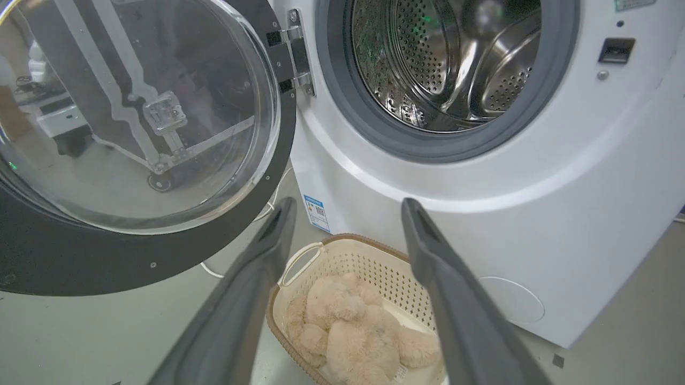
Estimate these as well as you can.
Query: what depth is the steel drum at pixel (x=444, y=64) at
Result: roughly 65.8 cm
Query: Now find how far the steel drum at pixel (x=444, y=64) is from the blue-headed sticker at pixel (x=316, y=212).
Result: roughly 49.9 cm
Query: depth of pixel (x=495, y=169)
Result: roughly 35.2 cm
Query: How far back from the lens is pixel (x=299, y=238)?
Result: roughly 76.1 cm
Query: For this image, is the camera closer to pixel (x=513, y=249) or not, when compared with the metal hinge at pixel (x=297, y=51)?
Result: yes
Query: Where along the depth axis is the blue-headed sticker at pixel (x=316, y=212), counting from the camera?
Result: roughly 69.7 cm
